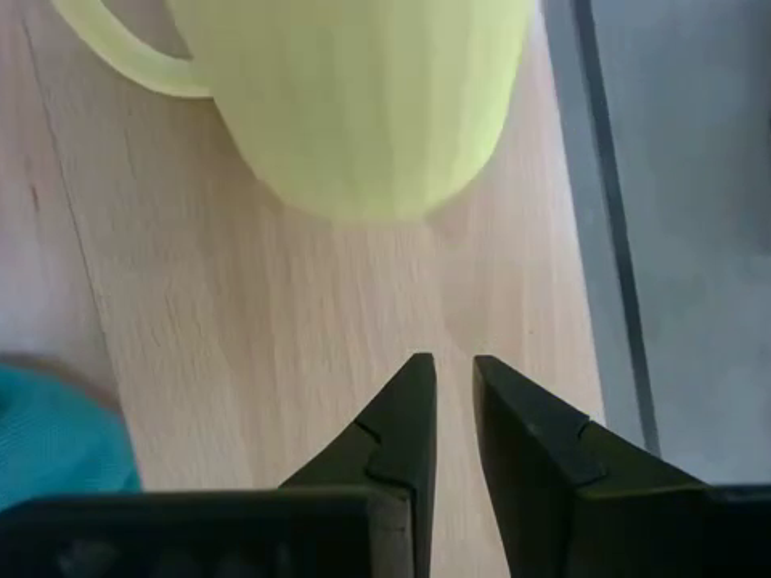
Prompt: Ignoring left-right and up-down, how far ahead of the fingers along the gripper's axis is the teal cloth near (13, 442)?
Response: 87 millimeters.

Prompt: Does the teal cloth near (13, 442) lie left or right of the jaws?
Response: Left.

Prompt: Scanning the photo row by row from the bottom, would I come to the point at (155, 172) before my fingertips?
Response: No.

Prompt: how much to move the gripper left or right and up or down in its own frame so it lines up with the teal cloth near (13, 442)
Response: 182 millimeters left / 84 millimeters down.

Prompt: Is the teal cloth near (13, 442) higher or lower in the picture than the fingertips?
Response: Lower.

